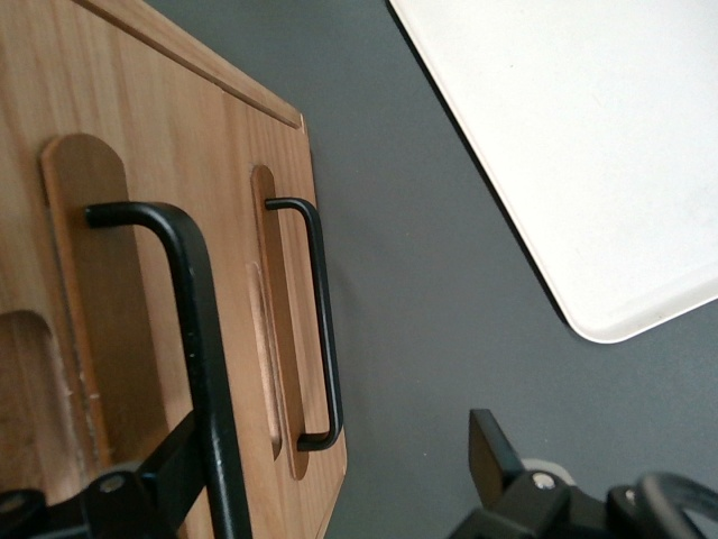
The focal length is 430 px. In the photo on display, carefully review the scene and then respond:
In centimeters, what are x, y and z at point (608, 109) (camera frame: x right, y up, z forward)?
(19.8, 13.0, 34.7)

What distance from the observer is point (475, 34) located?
0.355 metres

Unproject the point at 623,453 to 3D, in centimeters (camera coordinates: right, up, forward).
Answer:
(23.6, -16.7, 39.0)

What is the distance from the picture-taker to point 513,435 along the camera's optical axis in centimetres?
40.4

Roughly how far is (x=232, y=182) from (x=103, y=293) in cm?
11.6

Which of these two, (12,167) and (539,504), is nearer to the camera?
(539,504)

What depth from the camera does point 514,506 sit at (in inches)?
3.40

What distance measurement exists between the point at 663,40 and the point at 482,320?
10.38 inches

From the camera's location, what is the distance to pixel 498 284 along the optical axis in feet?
1.262

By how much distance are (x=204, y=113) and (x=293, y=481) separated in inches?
9.06

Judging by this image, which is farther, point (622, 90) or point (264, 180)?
point (622, 90)

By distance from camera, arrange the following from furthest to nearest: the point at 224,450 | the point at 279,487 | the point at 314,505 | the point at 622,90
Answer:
the point at 622,90
the point at 314,505
the point at 279,487
the point at 224,450

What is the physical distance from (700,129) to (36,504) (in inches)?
17.61

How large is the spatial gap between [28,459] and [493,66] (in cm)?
38.1

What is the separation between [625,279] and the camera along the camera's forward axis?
365 millimetres

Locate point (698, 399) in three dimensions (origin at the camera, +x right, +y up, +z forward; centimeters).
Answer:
(29.0, -11.2, 37.1)

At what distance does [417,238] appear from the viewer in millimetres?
390

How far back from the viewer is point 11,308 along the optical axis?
0.358 ft

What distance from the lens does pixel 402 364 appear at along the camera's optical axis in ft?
1.350

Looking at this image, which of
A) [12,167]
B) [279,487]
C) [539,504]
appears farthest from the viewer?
[279,487]

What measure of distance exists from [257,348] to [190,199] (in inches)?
3.76

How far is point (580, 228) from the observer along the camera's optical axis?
0.364m
